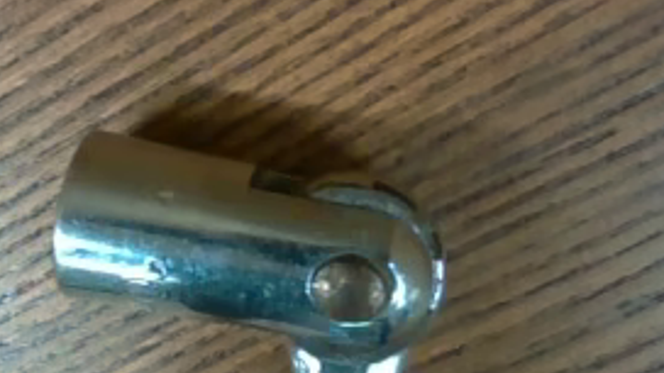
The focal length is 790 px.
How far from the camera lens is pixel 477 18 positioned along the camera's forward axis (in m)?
0.081

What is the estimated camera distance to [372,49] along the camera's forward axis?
0.081 meters

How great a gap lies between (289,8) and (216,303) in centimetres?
3.0

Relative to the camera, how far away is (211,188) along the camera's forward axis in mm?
71

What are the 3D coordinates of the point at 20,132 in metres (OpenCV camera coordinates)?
(-0.034, -0.006, 0.084)

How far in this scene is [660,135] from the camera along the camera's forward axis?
0.274 feet

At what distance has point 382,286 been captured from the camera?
2.74 inches

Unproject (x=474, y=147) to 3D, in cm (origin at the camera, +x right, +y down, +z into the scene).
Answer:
(1.5, -0.4, 8.3)

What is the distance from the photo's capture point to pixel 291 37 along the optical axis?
0.267 feet

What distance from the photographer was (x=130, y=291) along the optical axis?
7.2 cm

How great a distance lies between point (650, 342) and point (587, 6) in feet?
0.122

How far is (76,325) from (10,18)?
0.113 feet

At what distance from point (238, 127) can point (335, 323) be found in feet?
0.080

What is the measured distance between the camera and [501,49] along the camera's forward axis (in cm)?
8.1

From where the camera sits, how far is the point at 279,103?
0.271 feet

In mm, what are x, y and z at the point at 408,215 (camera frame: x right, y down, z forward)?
(7, 3, 72)

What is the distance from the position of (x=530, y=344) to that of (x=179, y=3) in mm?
52
